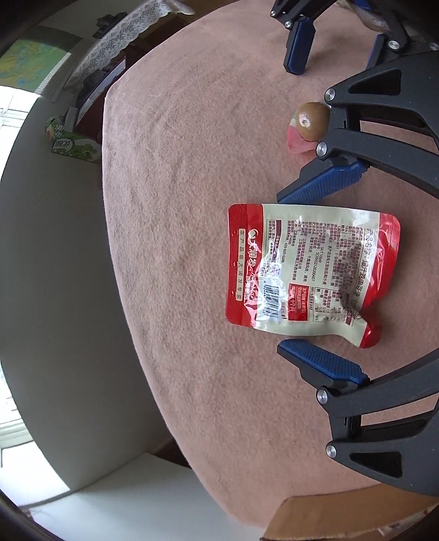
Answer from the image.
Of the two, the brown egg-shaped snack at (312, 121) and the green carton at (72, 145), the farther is the green carton.
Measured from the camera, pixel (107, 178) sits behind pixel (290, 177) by 93 millimeters.
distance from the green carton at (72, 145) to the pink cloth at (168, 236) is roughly 778 millimeters
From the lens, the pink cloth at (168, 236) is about 152 millimeters away.
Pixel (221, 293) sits 132 millimeters from the camera.
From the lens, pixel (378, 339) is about 80 millimeters away.
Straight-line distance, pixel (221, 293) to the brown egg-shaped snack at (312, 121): 123 millimeters.
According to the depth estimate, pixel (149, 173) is 162 millimeters from the camera.
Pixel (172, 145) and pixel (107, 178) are 105 millimeters apart.
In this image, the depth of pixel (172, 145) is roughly 149 millimeters.
